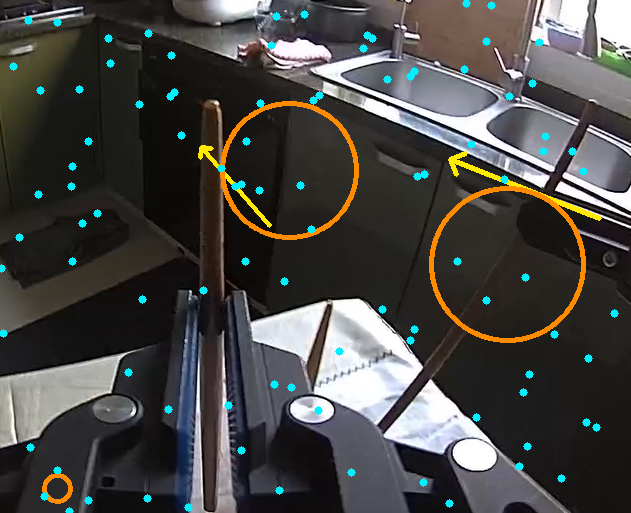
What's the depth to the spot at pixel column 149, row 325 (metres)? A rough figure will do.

1.5 m or so.

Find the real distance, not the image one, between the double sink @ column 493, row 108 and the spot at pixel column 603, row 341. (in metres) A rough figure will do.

About 0.6 m, straight-line.

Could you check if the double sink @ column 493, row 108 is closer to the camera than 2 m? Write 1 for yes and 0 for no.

1

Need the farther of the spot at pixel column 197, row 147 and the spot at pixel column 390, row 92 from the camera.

Looks like the spot at pixel column 197, row 147.

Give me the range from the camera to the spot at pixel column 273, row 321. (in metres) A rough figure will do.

About 0.6 m.

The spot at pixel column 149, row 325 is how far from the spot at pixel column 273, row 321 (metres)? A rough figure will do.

About 1.0 m apart.

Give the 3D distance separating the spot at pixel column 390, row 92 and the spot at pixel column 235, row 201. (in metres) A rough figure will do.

I'd say 0.5 m.

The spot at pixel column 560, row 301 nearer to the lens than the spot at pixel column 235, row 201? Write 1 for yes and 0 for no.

1

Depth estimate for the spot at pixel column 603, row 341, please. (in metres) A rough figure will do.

The depth is 0.9 m.

